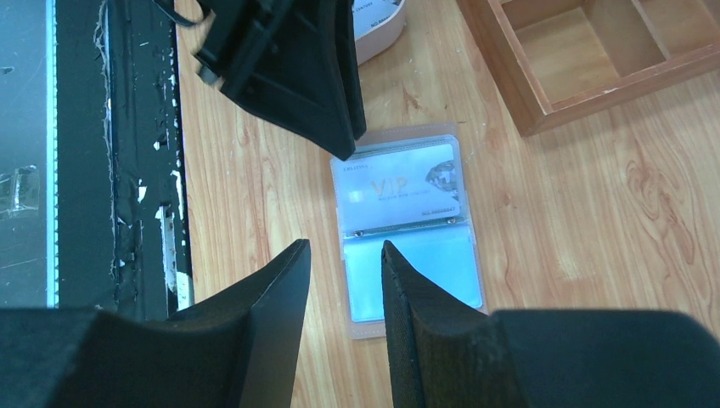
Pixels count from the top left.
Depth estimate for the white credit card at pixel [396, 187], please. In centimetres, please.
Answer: 27.4 centimetres.
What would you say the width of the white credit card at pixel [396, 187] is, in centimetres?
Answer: 5.4 centimetres.
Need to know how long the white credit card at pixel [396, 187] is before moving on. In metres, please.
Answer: 0.092 metres.
